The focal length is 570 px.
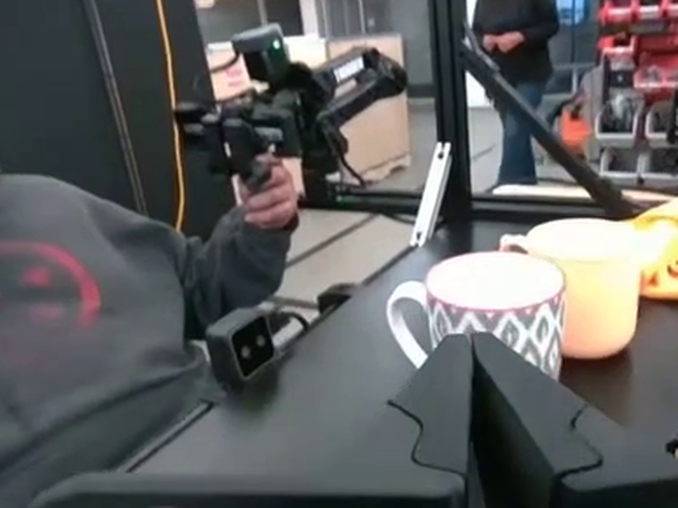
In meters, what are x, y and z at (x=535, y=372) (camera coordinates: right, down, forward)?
(0.030, 0.018, 0.082)

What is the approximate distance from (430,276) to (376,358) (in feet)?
0.473

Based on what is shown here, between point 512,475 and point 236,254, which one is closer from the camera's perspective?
point 512,475

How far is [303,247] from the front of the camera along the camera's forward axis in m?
3.175

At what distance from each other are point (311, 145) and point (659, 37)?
5.824ft

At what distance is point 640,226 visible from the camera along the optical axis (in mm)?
561

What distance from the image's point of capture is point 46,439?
0.601m

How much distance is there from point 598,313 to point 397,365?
0.524 ft

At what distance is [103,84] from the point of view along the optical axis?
235.1cm

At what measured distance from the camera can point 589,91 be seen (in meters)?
2.228

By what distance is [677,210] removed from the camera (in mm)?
544

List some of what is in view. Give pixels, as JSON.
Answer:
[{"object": "grey hoodie", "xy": [7, 327]}]

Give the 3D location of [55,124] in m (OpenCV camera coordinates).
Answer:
(-1.040, -0.479, 2.243)

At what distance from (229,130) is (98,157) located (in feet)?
6.042

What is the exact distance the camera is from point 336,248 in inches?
120.55

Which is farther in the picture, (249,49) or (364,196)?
(364,196)

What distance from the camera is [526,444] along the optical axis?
0.065 meters

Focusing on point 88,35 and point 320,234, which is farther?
point 320,234
